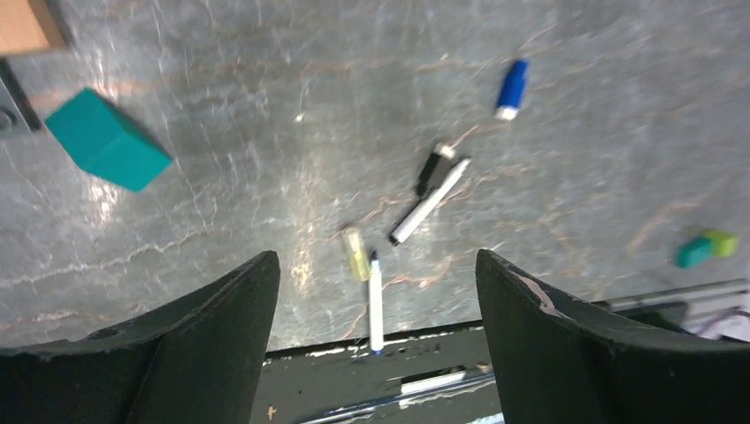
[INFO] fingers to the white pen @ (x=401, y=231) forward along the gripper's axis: 8.1 centimeters
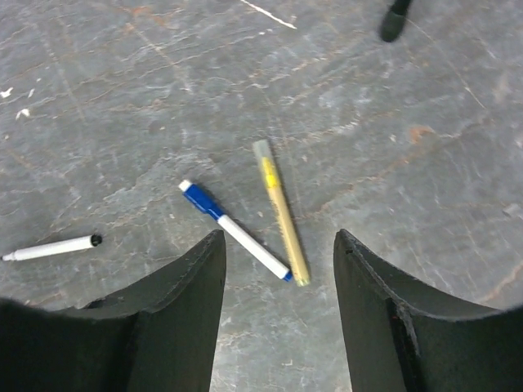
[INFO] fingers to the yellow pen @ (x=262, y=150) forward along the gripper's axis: 12.6 centimeters
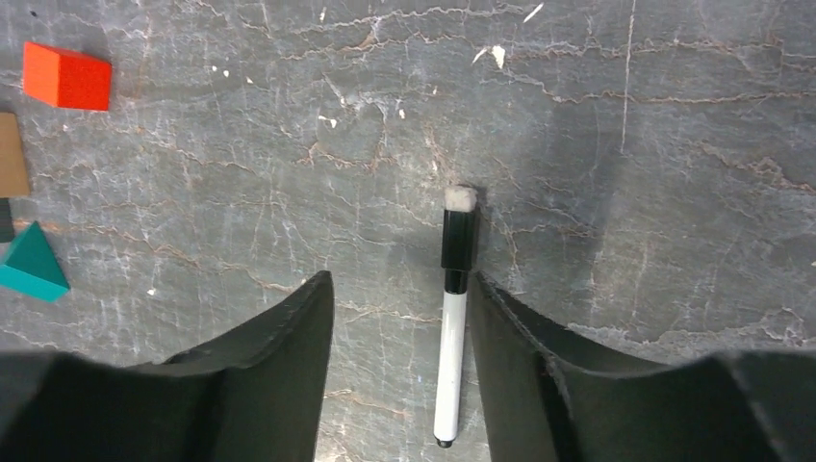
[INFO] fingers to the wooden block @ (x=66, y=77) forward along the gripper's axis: 10.2 centimeters
